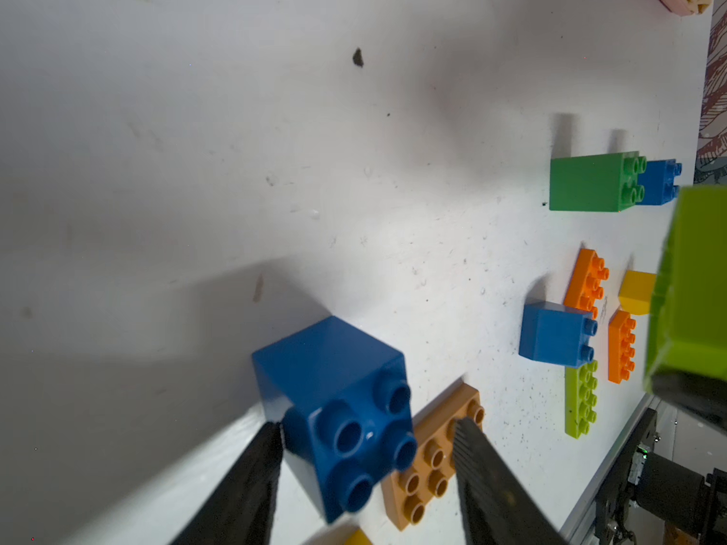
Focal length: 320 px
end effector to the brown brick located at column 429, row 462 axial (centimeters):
2.7
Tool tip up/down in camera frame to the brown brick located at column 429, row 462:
down
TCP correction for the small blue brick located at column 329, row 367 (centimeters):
left 1.0 / up 2.1
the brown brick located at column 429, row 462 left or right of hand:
right
